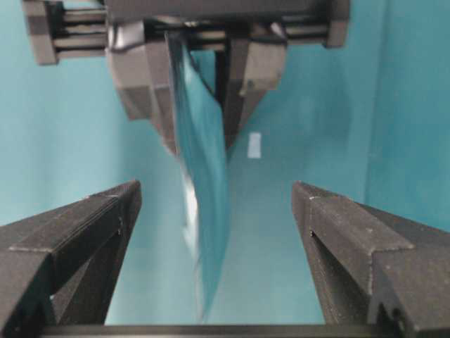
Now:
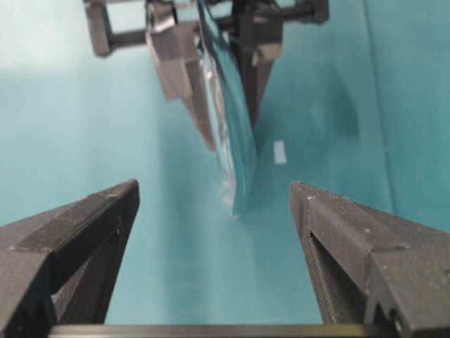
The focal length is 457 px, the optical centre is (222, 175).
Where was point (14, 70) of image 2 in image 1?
out of view
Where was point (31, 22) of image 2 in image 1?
out of view
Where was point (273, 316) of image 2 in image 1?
[223, 304]
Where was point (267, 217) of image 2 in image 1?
[230, 209]
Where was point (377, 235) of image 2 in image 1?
on the gripper
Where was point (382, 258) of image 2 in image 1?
on the gripper
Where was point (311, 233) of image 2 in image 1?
on the gripper
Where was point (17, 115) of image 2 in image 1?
out of view
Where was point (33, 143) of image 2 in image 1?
out of view
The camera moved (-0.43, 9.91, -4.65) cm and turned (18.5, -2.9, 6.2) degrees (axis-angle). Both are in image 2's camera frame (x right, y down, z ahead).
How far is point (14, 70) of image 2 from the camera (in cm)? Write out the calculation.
In image 1: out of view, so can't triangulate
Depth by eye ≈ 38.5 cm
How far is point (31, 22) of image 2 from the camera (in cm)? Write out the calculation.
In image 1: out of view, so can't triangulate
Depth by eye ≈ 39.1 cm
